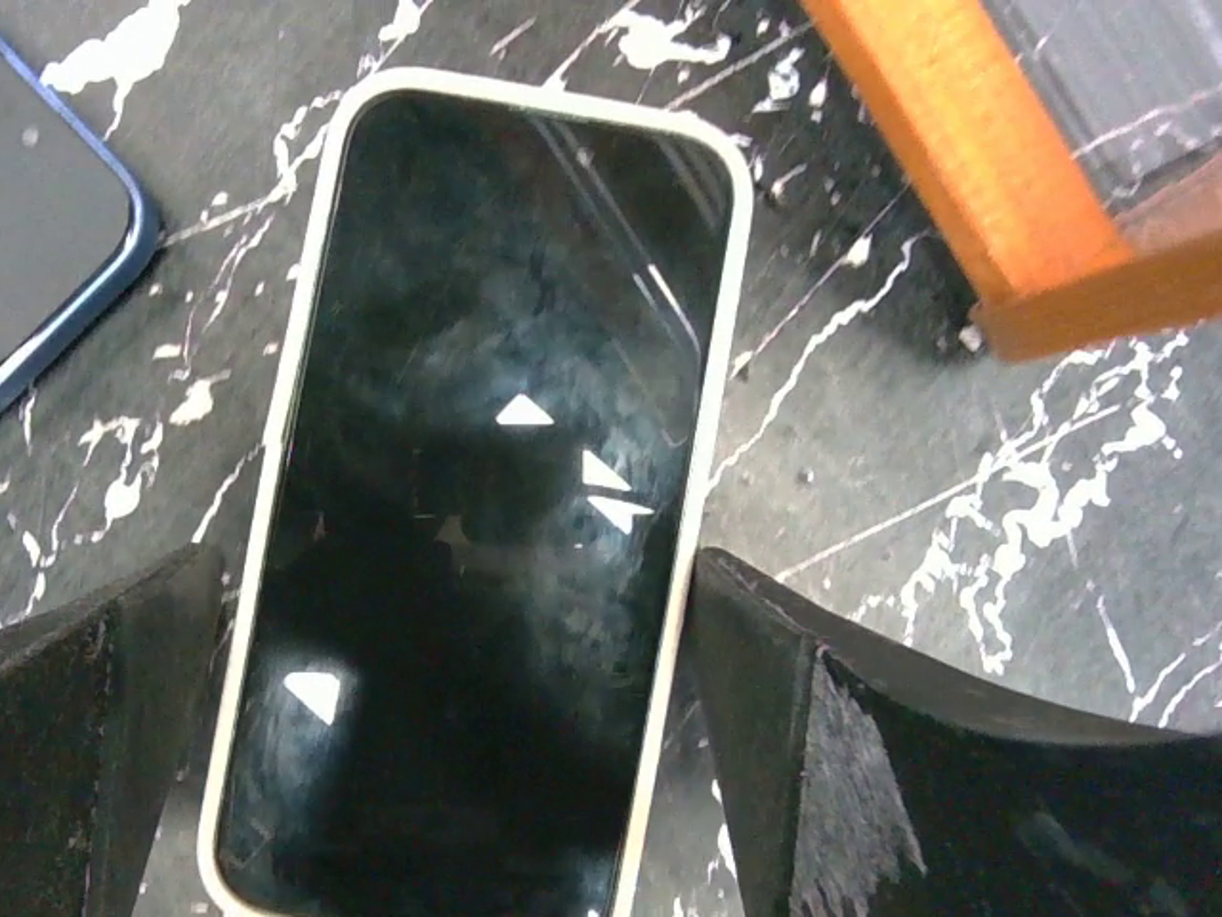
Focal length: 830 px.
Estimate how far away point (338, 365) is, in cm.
14.3
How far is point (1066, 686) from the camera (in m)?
0.154
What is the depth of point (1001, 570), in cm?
15.4
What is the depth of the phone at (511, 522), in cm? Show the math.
Physical size ≈ 7.5 cm
Edge pixels: (263, 480), (692, 553)
Apparent size = √((692 − 263)² + (553 − 480)²) = 435 px
Distance from the camera = focal length × physical size / apparent size = 830 × 7.5 / 435 = 14.3 cm
